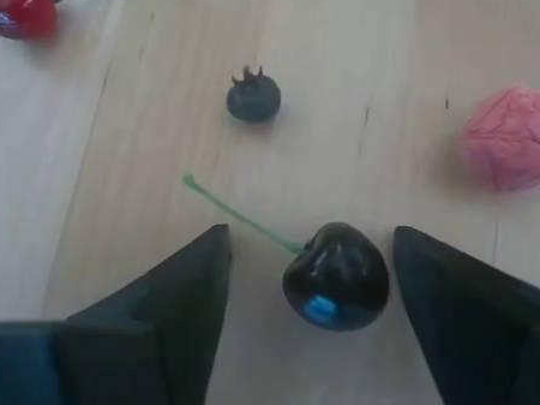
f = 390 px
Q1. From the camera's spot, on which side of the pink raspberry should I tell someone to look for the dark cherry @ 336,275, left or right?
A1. Left

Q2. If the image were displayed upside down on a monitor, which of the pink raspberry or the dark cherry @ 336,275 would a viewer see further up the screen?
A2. The dark cherry

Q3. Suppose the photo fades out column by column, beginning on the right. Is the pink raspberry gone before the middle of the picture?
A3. Yes

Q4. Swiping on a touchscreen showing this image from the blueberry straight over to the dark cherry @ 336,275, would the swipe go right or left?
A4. Right

